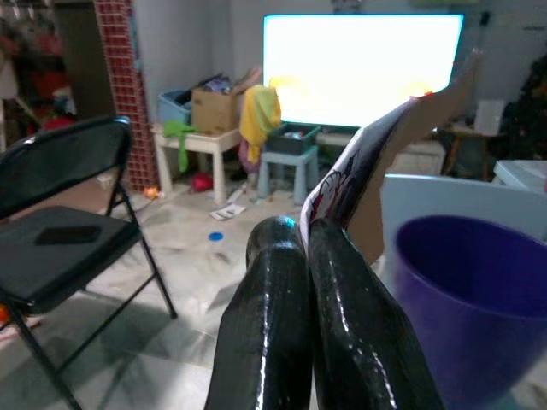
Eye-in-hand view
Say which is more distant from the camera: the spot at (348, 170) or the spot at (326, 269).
the spot at (348, 170)
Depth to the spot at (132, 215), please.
1070 mm
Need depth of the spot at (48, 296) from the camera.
812 mm
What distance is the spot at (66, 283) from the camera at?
846 mm
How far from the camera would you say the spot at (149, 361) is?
1060 mm
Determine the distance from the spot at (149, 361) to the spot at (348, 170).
1153 mm
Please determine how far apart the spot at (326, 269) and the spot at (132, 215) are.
1097 mm
